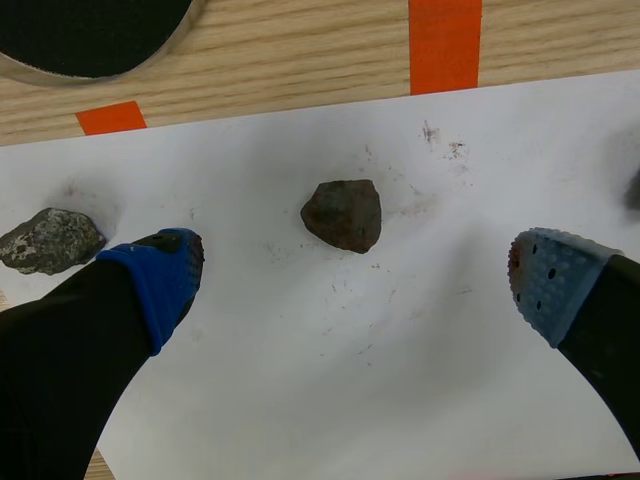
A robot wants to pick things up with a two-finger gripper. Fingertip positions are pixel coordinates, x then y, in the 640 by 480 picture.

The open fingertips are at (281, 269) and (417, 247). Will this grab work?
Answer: No

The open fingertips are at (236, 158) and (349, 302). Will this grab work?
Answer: No

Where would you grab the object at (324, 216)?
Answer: [[269, 220], [414, 198]]

